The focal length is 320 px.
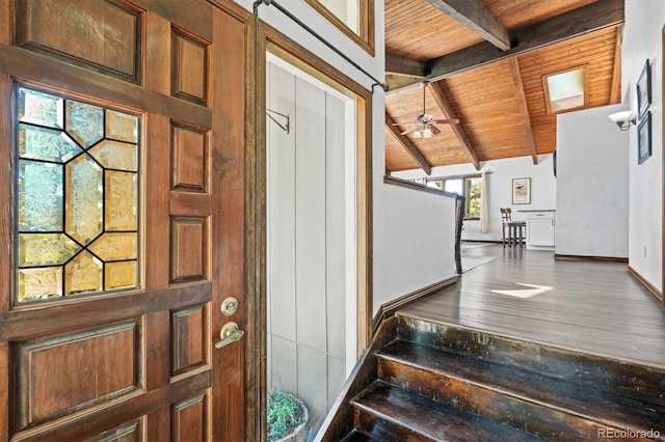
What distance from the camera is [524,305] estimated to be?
2500mm

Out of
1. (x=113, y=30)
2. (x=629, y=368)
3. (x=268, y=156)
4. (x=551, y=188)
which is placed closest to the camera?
(x=113, y=30)

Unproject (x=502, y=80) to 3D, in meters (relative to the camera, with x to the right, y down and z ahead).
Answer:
(3.68, -3.05, 6.84)

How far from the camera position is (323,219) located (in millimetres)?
2361

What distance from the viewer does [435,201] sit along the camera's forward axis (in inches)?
118

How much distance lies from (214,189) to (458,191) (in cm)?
1027

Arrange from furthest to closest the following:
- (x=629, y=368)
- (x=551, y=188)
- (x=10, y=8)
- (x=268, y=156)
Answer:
(x=551, y=188)
(x=268, y=156)
(x=629, y=368)
(x=10, y=8)

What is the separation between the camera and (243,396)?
1.27 m

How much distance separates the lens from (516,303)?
8.42 feet

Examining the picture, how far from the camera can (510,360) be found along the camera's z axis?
1.82 meters

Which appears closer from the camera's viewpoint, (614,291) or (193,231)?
(193,231)

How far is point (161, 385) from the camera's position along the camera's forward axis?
1015 mm

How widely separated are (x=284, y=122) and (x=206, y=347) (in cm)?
168

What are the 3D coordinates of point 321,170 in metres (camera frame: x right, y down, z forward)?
(-0.08, -0.38, 2.37)

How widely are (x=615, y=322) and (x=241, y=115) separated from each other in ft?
8.46

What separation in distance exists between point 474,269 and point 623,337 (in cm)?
271

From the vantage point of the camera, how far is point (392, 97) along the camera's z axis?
803 cm

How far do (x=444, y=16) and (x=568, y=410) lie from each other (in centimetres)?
534

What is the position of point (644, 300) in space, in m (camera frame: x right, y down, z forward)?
(2.56, 0.65, 2.59)

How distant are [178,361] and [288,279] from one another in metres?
1.40

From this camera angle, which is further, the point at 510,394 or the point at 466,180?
the point at 466,180

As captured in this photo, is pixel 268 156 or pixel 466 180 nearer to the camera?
pixel 268 156

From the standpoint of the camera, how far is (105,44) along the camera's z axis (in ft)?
2.96
